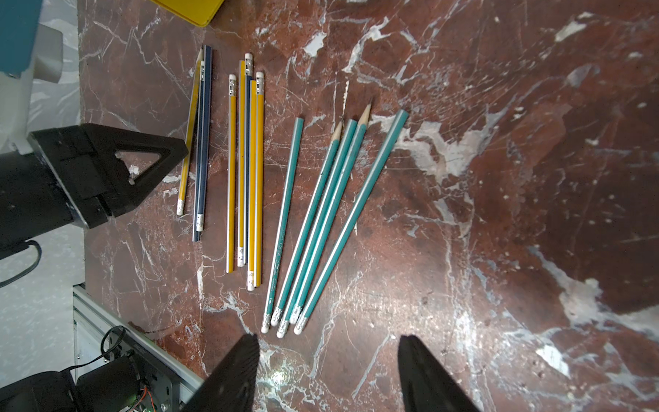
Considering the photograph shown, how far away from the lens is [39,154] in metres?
0.164

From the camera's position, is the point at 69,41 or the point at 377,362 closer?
the point at 377,362

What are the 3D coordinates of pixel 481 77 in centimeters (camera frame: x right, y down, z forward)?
(8.9, -7.0, 14.6)

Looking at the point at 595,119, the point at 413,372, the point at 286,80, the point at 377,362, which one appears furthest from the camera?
the point at 286,80

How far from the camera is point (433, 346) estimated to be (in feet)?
0.550

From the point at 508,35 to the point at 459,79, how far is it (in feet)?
0.097

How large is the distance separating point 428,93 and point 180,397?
43.7cm

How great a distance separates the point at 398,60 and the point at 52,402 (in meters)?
0.494

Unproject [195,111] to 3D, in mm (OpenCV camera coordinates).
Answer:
(-155, -102, 283)

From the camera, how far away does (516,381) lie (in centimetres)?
14.6

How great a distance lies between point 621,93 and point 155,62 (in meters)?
0.444

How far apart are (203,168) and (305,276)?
168mm

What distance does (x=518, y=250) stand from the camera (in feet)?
0.465

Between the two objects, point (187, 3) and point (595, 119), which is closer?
point (595, 119)

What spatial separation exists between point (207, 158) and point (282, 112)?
0.114 metres

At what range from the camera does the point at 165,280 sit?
0.338 metres

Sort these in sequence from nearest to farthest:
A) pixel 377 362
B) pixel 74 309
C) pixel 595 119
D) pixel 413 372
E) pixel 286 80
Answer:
pixel 413 372, pixel 595 119, pixel 377 362, pixel 286 80, pixel 74 309

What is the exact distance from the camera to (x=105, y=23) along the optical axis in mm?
396

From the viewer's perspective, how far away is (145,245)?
36.2cm

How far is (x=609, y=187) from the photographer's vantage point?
0.402 ft

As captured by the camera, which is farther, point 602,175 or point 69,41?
point 69,41

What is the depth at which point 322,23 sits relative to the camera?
19.7 centimetres

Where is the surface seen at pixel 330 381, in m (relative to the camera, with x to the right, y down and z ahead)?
(0.001, 0.137, 0.210)
